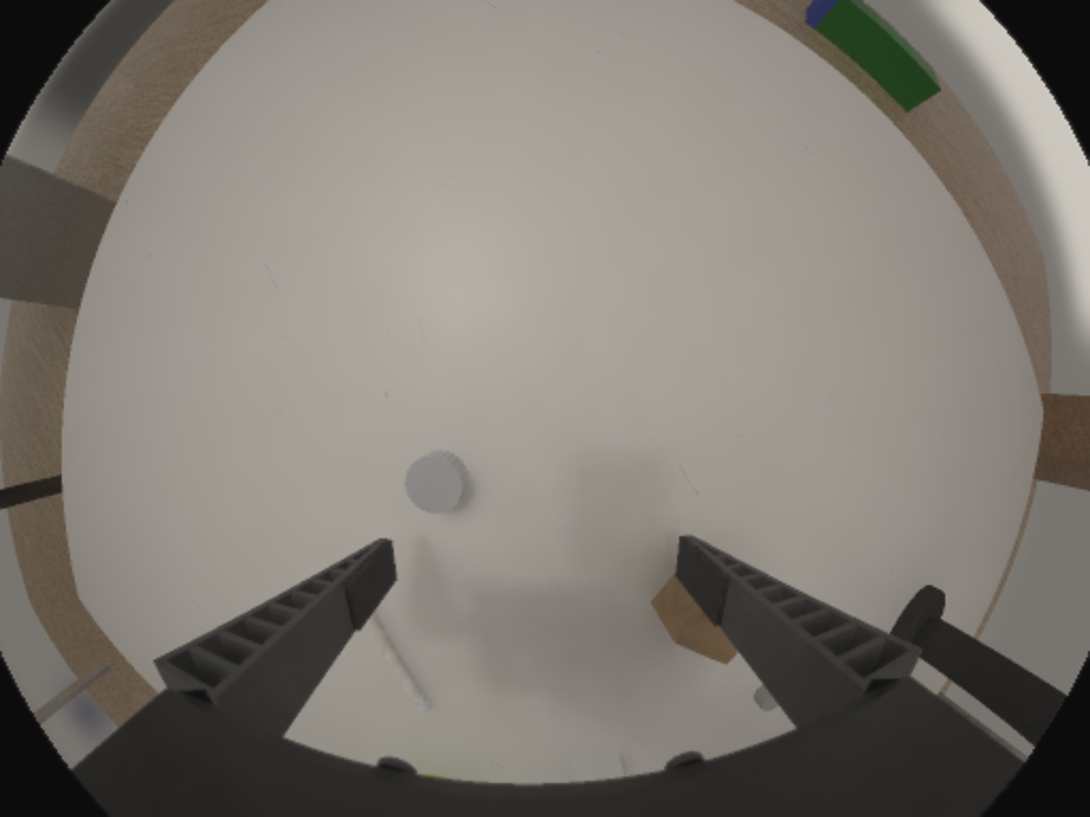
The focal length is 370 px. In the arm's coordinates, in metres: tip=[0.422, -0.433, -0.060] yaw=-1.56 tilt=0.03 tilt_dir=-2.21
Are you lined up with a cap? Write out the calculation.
Cap: pixel (437, 481)
Where the gripper would land: (533, 529)
Offset right in the image: about -0.039 m
Offset up in the image: about 0.026 m
Image right, in the arm's axes = (cos(yaw), sin(yaw)) = (cos(-1.56), sin(-1.56)) = (0.011, -1.000)
Image up, in the arm's axes = (-sin(yaw), cos(yaw)) = (1.000, 0.011)
Move = offset right * image right + offset up * image up = -0.039 * (0.011, -1.000) + 0.026 * (1.000, 0.011) = (0.026, 0.039) m
New position = tip + move = (0.422, -0.433) + (0.026, 0.039) = (0.448, -0.394) m
Distance to move = sqrt(0.026^2 + 0.039^2) = 0.047 m
Lined up (within 0.02 m)? 0.047 >= 0.02, so no
